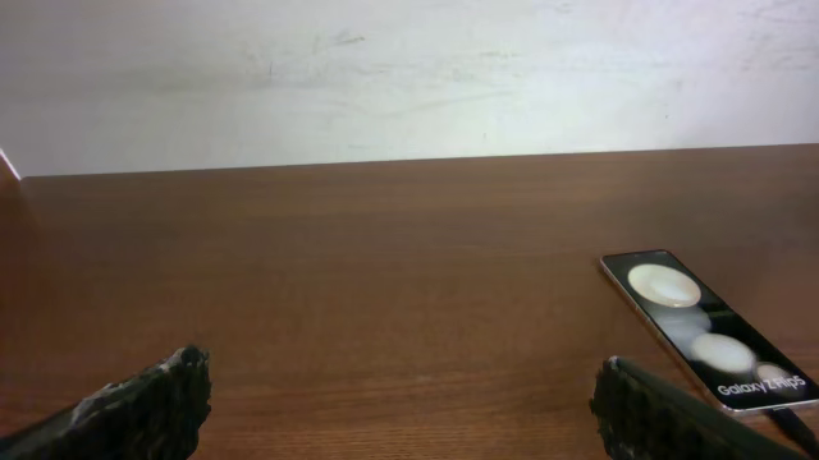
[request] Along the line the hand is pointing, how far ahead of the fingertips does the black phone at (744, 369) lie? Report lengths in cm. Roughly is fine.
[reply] Close to 14 centimetres.
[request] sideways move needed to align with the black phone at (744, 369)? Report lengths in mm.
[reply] Best guess: 232 millimetres to the right.
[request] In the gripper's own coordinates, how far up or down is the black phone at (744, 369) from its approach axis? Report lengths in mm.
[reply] It's 140 millimetres down.
